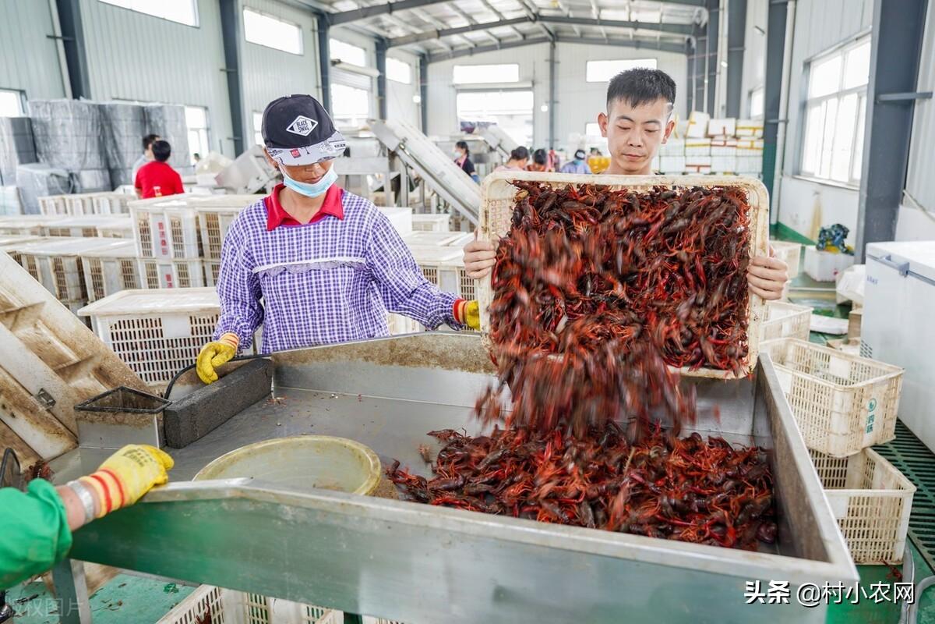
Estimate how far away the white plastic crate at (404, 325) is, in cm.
478.1
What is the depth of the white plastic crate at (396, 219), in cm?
604.7
